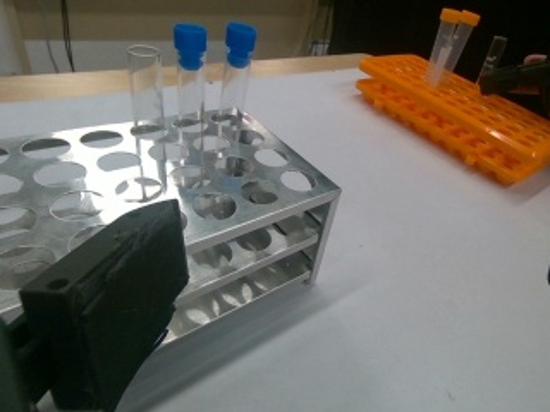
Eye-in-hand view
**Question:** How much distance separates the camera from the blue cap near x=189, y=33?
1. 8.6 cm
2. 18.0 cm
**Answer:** 2.

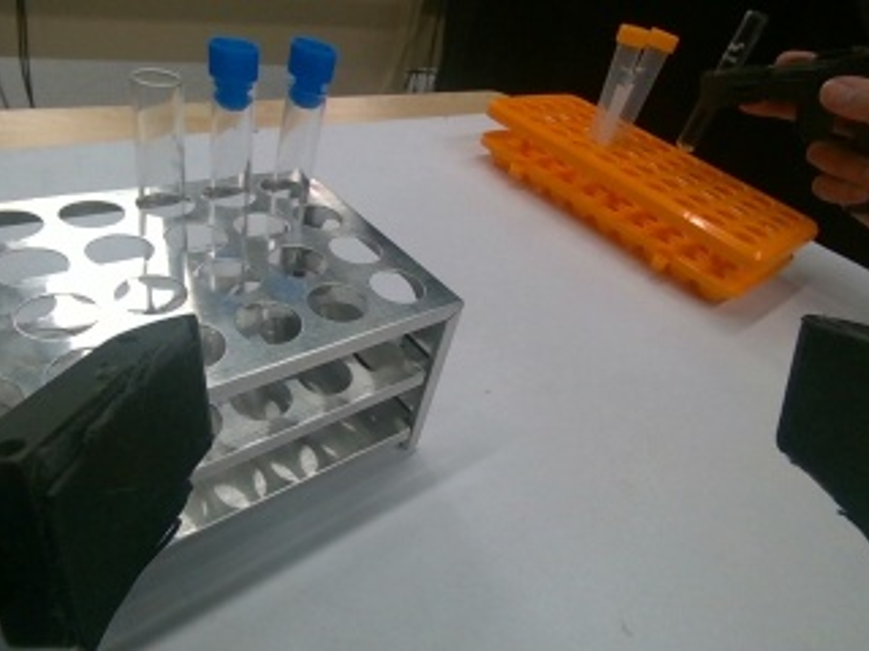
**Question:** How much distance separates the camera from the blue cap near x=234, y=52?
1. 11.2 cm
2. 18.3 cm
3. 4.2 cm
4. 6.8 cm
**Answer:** 2.

